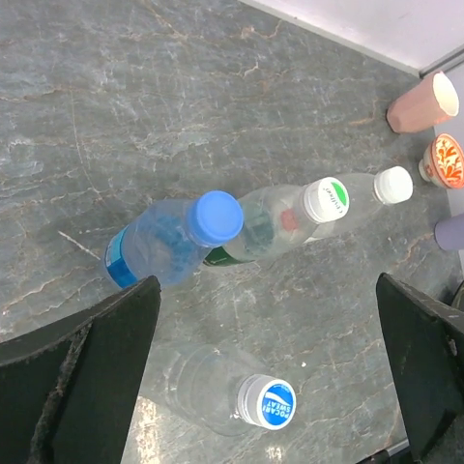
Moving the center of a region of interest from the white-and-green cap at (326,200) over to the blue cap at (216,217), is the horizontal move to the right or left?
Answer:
left
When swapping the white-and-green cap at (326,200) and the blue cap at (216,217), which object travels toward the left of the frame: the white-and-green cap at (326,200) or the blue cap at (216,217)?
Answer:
the white-and-green cap
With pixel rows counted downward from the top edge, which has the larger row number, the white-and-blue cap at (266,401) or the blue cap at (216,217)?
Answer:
the white-and-blue cap
